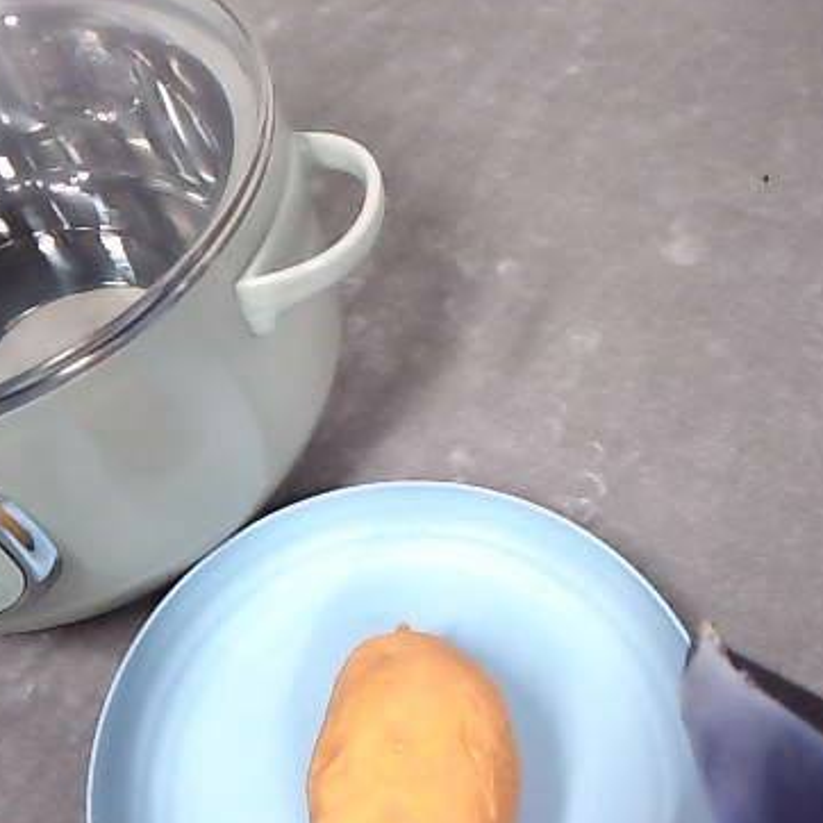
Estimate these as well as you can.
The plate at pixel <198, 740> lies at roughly 35.6 cm from the camera.
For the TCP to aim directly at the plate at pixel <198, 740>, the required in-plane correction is 4.5 cm left and 14.6 cm down.
